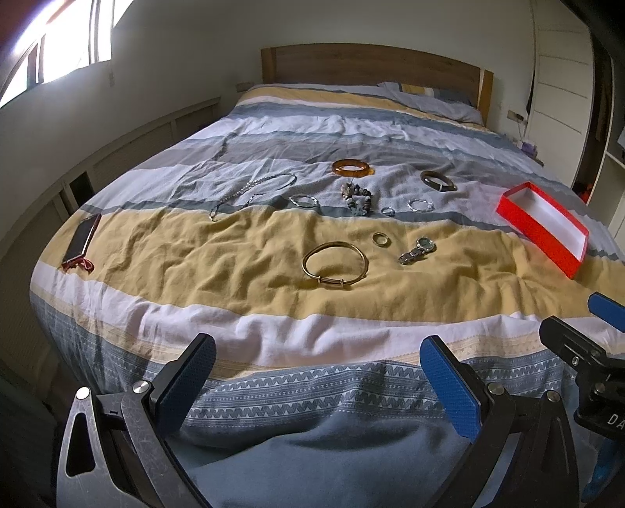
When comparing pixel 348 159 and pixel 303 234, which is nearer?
pixel 303 234

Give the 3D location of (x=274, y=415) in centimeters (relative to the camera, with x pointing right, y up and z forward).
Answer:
(-3.1, -10.7, 14.7)

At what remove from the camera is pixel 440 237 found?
0.293 m

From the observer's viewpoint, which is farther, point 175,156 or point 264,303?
point 175,156

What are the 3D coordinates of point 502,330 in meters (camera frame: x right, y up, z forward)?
(0.174, -0.060, 0.172)

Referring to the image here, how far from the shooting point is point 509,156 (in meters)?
0.692

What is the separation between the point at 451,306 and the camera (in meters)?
0.208

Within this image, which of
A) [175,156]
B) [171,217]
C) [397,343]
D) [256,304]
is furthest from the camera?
[175,156]

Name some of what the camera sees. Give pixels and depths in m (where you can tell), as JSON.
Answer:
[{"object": "wristwatch", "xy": [417, 250], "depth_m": 0.272}, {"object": "amber bangle", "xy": [350, 168]}, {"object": "bead bracelet", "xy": [356, 199]}, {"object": "chain necklace", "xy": [254, 190]}, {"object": "gold ring", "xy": [381, 238]}, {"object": "dark bangle", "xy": [438, 181]}]

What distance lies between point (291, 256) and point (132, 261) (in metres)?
0.242

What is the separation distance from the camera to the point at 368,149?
21.10 inches

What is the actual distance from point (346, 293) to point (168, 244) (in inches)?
10.06

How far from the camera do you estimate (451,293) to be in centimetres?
21.5

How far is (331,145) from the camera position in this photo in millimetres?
554

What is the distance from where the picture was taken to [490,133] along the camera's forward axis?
40.07 inches

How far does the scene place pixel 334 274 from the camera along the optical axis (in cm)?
25.2

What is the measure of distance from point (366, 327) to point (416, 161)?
45.3 centimetres

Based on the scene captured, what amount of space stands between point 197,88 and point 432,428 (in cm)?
218.1
